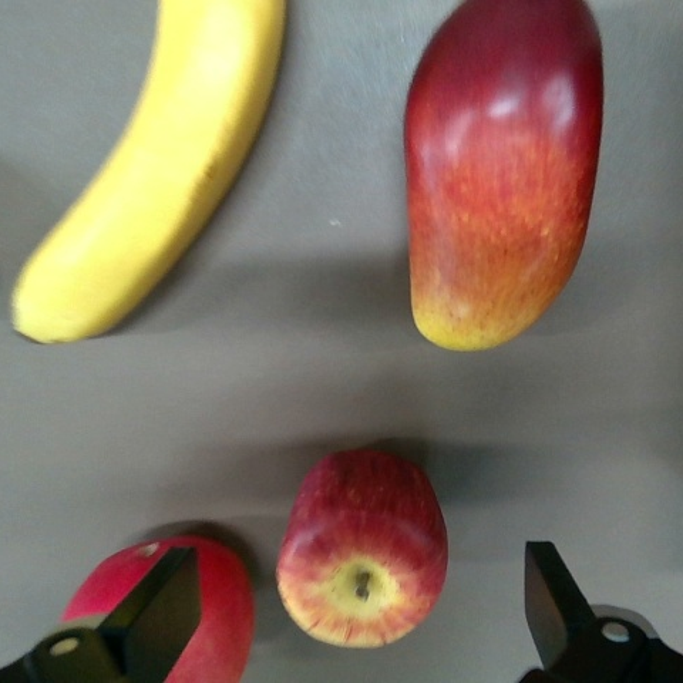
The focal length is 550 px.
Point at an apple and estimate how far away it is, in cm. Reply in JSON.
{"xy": [362, 548], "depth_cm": 19.8}
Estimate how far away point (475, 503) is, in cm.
25.9
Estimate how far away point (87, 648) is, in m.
0.102
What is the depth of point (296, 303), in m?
0.228
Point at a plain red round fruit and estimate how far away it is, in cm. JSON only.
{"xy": [229, 612], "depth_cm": 23.0}
